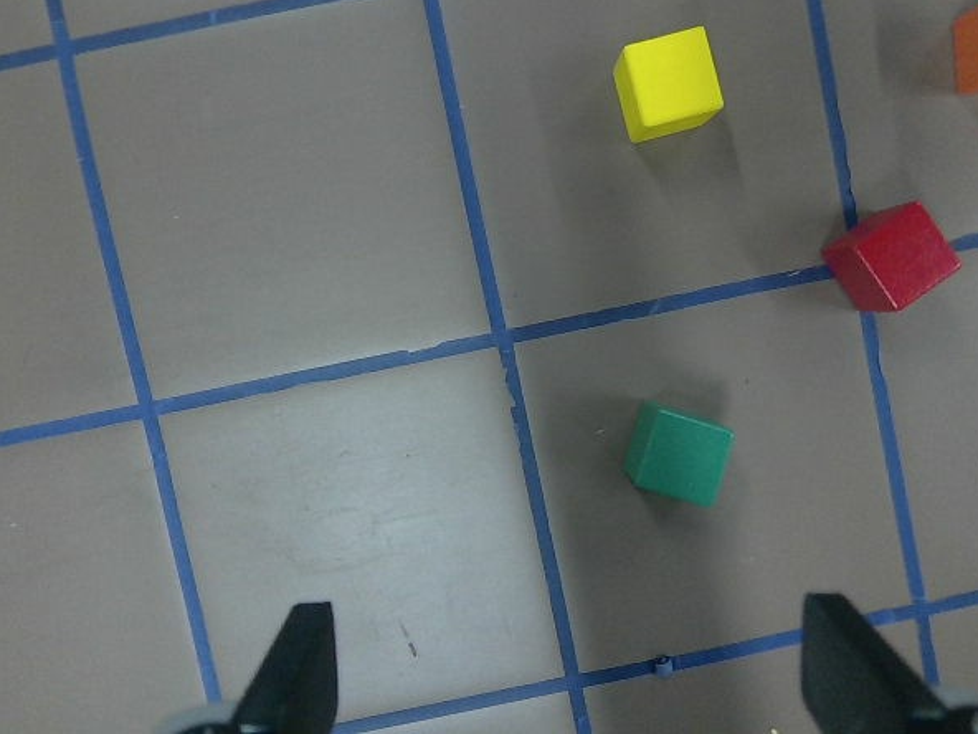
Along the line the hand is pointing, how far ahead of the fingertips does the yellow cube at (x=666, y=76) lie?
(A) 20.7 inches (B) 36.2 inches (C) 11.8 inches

C

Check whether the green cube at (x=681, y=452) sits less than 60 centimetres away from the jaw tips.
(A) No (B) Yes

B

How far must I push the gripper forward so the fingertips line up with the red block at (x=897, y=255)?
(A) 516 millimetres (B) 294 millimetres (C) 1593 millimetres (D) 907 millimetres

B

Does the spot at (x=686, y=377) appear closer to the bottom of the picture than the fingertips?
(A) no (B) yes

A

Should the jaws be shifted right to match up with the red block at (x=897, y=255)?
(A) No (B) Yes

B

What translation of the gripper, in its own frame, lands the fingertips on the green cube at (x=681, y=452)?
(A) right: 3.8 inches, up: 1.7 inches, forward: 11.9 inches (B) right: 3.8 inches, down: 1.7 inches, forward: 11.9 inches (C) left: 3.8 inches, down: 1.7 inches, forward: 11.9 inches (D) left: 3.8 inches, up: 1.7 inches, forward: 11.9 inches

B

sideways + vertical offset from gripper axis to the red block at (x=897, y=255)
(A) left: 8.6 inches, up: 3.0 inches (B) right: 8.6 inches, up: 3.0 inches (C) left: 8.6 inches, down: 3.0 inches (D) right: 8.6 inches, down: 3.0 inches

B

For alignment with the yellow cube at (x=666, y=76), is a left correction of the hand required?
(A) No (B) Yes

A

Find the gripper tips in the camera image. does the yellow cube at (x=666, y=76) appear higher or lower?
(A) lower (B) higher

B

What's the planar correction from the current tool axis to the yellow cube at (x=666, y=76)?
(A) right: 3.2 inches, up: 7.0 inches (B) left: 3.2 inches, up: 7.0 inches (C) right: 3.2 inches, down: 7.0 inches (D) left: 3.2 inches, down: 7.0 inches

A

